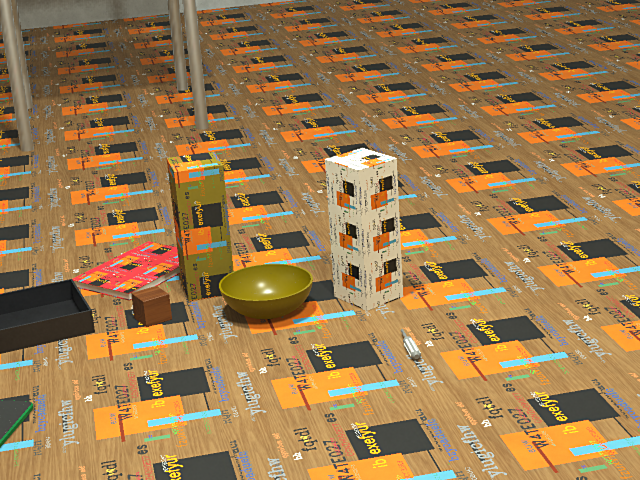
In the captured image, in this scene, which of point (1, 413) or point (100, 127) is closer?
point (1, 413)

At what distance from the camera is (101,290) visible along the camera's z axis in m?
1.897

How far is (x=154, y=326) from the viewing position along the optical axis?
177.1 cm

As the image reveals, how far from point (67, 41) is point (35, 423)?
7.926ft

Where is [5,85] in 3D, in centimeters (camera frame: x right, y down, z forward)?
(-82.6, -40.6, 326.2)

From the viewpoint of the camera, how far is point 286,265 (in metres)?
1.833

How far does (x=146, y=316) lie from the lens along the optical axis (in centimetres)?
176.4

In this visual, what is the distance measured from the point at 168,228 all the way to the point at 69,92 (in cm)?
111.5

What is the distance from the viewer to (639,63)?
3.019 m

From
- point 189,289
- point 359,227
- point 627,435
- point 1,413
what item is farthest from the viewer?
point 189,289

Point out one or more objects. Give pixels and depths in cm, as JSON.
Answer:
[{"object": "screwdriver", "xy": [411, 346], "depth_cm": 162.6}, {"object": "bowl", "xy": [266, 287], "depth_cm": 183.6}]

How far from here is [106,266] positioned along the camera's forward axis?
196.8cm

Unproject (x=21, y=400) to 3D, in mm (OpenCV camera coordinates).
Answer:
(-381, 205, 1586)

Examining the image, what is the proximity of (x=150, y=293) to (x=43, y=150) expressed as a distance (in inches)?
38.74

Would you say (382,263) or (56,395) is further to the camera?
(382,263)

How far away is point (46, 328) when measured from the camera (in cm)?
173.5

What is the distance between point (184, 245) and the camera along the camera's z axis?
1814mm

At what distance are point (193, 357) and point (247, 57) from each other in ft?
6.010
